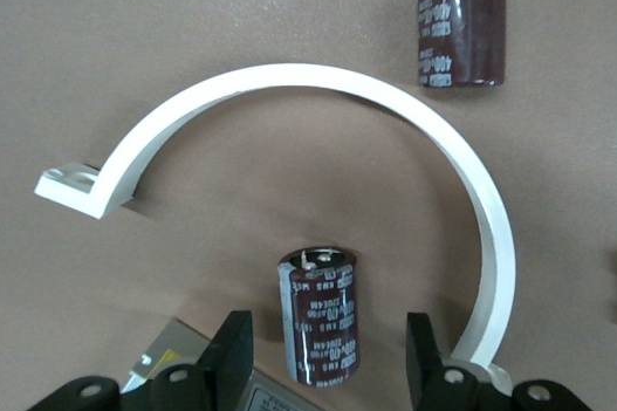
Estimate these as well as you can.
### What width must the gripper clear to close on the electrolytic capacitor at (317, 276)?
2.7 cm.

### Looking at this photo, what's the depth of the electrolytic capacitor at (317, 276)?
16.4 cm.

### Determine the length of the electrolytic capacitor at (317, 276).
5.2 cm.

